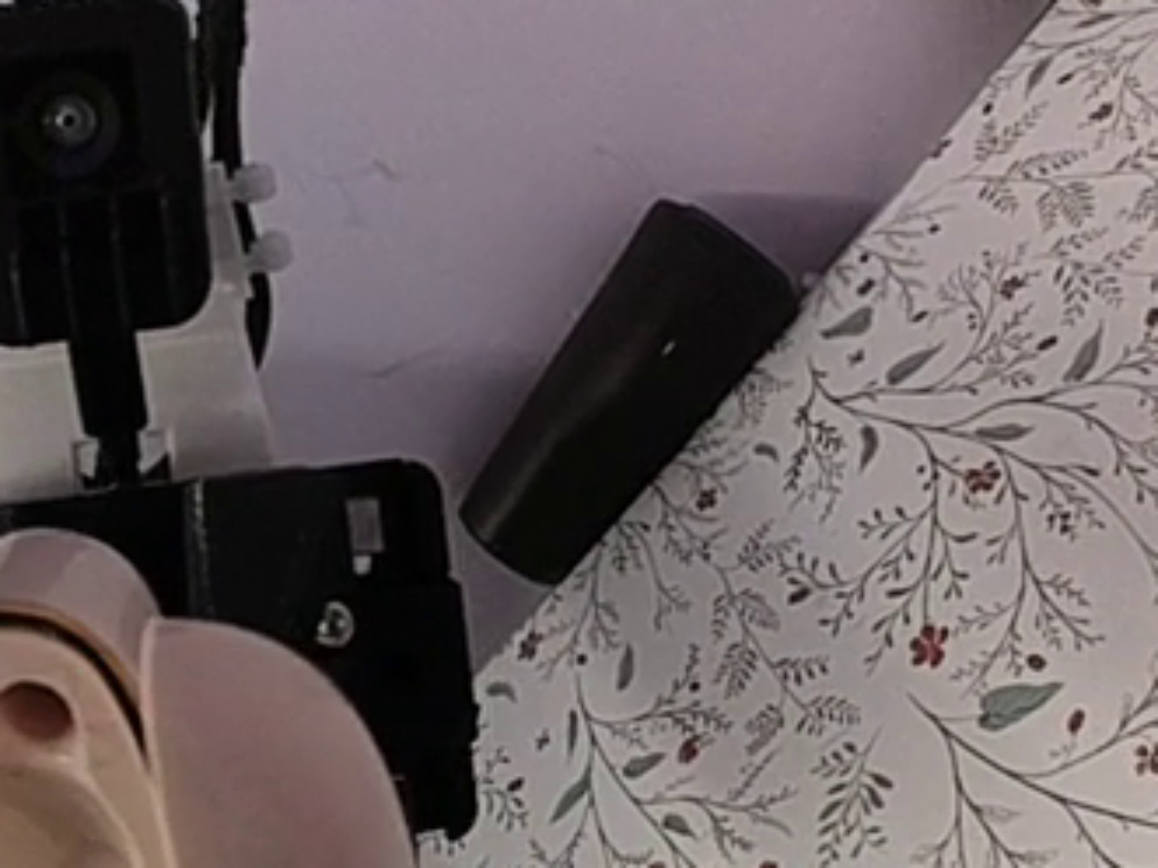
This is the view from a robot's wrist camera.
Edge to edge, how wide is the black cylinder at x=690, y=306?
82 mm
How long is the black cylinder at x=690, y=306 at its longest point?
210 mm
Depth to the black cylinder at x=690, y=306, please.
595 mm
